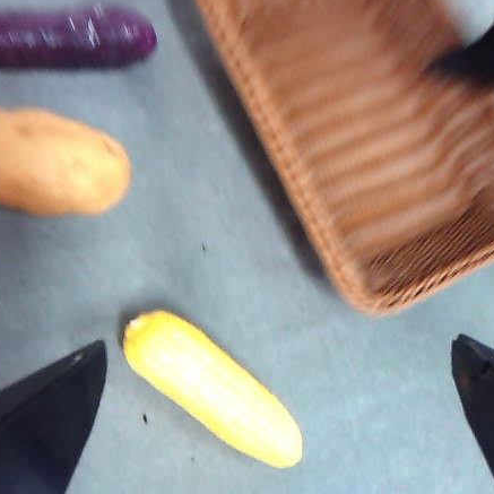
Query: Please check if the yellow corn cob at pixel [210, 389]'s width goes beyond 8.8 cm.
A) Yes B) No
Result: B)
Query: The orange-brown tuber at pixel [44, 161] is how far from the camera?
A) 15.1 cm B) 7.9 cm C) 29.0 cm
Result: C)
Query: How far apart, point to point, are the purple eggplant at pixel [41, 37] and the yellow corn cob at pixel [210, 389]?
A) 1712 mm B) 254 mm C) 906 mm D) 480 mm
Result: B)
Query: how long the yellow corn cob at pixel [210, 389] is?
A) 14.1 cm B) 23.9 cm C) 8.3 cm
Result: A)
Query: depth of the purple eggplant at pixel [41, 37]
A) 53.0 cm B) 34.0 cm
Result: B)
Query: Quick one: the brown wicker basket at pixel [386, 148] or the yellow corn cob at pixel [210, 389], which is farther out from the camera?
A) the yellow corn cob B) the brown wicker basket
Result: B)
